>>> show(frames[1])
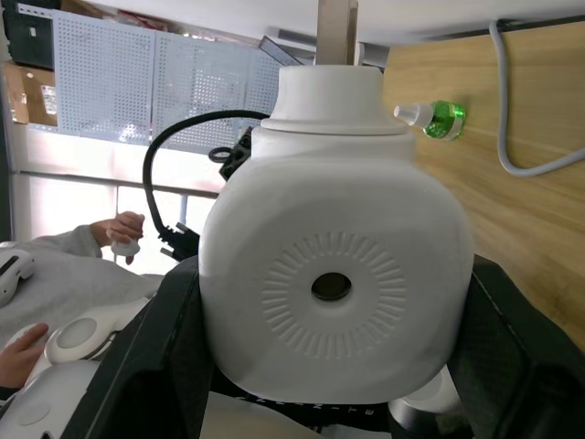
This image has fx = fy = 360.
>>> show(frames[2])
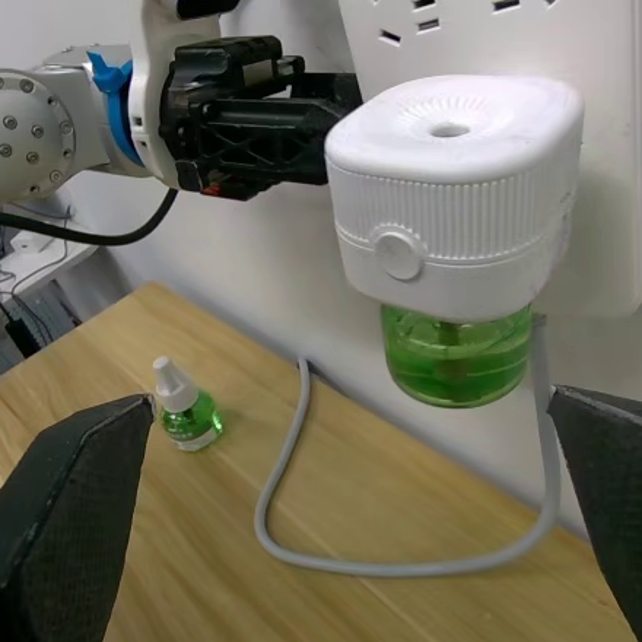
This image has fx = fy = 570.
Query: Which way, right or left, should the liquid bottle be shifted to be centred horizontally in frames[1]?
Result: left
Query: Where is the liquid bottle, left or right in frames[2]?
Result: left
